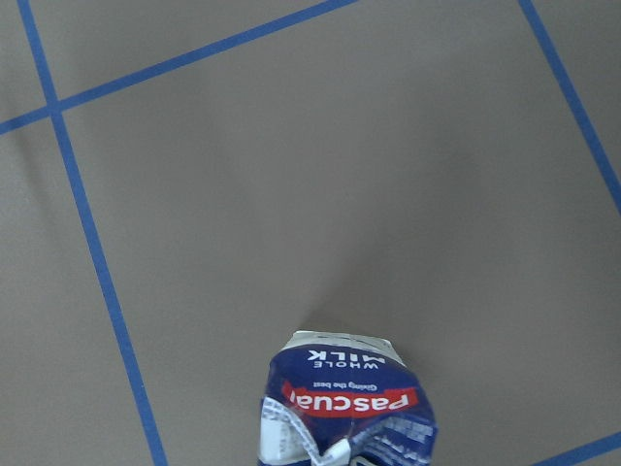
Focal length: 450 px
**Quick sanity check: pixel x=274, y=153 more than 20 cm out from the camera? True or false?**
True

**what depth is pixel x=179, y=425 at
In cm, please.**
34.7 cm, roughly.

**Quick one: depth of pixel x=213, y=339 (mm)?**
354 mm or so.

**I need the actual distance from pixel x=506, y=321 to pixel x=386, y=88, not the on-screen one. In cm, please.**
It comes to 20.7 cm.

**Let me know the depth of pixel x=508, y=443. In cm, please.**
Pixel x=508, y=443 sits about 33.3 cm away.

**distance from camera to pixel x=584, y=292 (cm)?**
34.3 cm or so.

